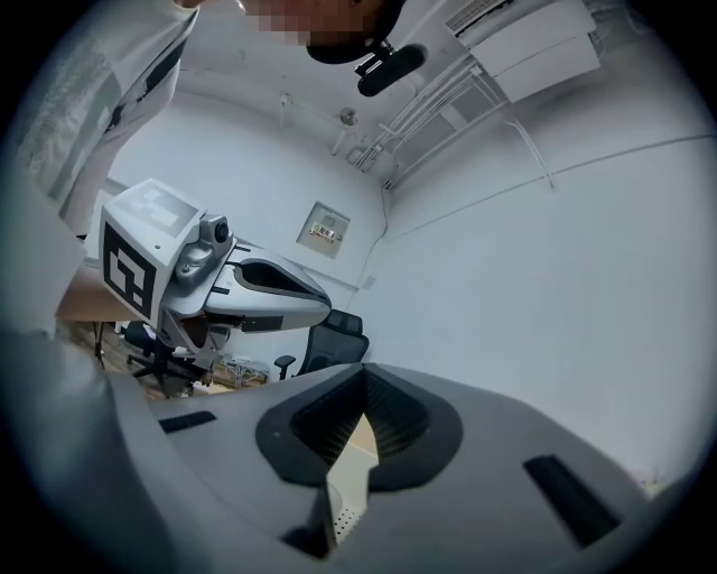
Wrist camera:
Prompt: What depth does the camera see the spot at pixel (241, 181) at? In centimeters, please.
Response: ~140.3 centimeters

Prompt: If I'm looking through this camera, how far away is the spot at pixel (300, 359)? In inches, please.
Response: ~66.4 inches

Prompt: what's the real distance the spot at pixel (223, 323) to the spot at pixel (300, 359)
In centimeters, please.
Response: ~183.7 centimeters

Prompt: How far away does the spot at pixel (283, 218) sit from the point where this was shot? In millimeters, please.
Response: ~1611 millimeters

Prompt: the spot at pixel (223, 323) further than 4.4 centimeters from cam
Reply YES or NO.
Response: YES

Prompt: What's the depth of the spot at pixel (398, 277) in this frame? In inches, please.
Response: ~61.5 inches

